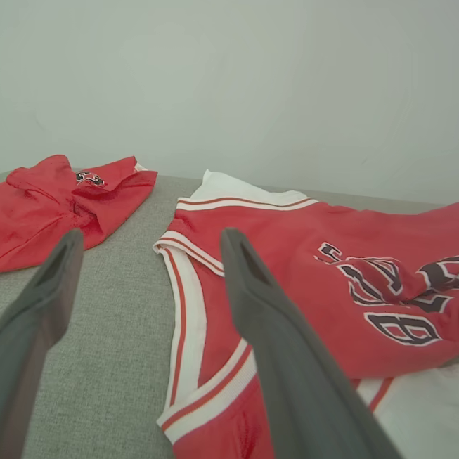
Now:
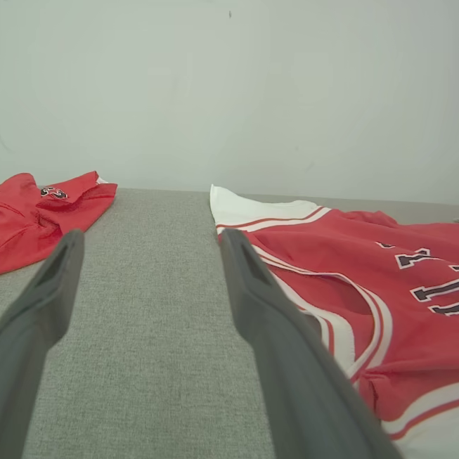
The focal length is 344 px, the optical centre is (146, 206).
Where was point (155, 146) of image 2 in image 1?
[197, 131]
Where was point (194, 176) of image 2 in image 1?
[236, 165]
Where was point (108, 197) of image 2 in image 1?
[147, 185]
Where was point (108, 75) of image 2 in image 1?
[151, 52]
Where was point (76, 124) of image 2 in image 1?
[114, 103]
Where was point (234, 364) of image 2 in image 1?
hidden
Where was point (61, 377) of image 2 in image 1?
[98, 397]
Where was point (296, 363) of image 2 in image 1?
on the gripper
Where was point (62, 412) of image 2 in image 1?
[100, 441]
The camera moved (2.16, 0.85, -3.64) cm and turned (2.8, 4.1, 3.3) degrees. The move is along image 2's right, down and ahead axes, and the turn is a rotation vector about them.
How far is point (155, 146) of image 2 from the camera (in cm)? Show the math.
Match in image 1: (197, 131)
Lens distortion: small
Corrected for the turn = (197, 131) rotated by (-2.8, -4.1, -3.3) degrees = (168, 147)
Shift in x = 168 − 155 = 13 px
Pixels from centre = 168 − 146 = 22 px
Depth = (focal length × move right − pixels from centre × move ahead) / shift = (344 × 2.16 − 22 × (-3.64)) / 13 = (743.04 − (-80.08)) / 13 = 823.12 / 13 = 63.3 cm
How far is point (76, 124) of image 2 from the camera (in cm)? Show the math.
Match in image 1: (114, 103)
Lens distortion: small
Corrected for the turn = (114, 103) rotated by (-2.8, -4.1, -3.3) degrees = (84, 123)
Shift in x = 84 − 76 = 8 px, too small to triangulate
Estimated depth ≈ 63.3 cm
